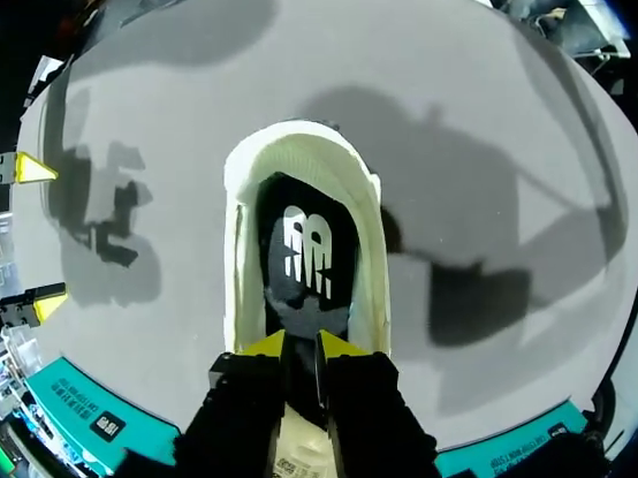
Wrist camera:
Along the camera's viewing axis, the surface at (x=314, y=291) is 0.155 metres out.
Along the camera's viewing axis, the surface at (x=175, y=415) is 0.239 metres out.
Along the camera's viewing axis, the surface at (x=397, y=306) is 0.195 metres out.
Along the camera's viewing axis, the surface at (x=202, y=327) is 0.211 metres out.
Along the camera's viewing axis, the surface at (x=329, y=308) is 0.156 metres out.
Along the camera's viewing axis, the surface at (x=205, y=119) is 0.183 metres out.
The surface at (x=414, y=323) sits 0.196 metres from the camera.
